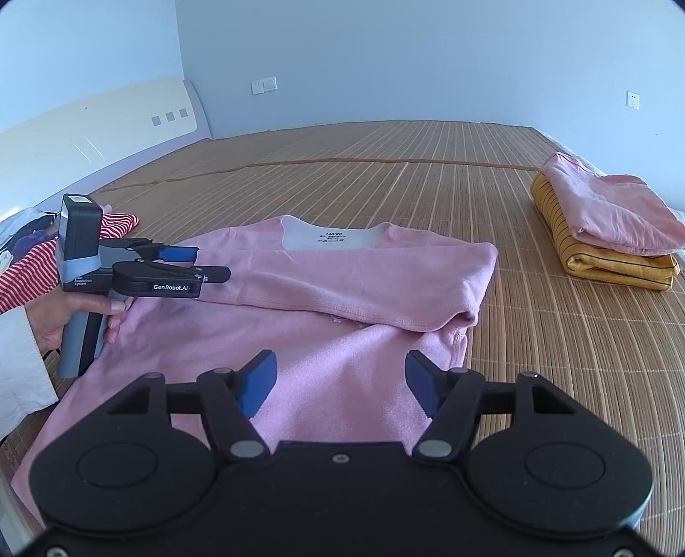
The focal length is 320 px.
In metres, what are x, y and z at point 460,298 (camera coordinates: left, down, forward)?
(-0.099, 0.014, 0.250)

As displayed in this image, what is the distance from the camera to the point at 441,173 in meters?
0.623

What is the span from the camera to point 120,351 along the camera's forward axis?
0.894ft

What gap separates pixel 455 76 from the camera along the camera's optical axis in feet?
4.193

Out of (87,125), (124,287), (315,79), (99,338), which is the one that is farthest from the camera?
(315,79)

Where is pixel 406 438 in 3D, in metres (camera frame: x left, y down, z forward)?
(-0.041, 0.095, 0.175)

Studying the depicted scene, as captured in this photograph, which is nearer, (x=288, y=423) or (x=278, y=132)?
(x=288, y=423)

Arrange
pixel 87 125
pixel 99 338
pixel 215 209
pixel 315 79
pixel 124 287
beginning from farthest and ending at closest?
1. pixel 315 79
2. pixel 87 125
3. pixel 215 209
4. pixel 99 338
5. pixel 124 287

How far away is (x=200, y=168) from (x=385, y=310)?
1.058m

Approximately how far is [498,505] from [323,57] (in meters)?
1.875

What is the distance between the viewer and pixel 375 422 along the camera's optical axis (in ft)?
0.616

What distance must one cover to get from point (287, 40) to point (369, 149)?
3.852 feet

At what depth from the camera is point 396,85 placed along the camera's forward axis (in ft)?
4.642

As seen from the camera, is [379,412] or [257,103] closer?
[379,412]

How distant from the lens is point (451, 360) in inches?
8.82

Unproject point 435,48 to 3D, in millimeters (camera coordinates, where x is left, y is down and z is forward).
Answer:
(-477, -1158, 1224)

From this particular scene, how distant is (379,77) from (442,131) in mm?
598

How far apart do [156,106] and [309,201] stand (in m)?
1.662

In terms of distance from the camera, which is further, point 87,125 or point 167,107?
point 167,107

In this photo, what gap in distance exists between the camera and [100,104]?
1.143m

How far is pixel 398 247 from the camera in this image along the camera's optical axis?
14.04 inches

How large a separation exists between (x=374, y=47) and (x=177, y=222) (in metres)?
1.414

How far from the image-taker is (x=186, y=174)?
1013 millimetres
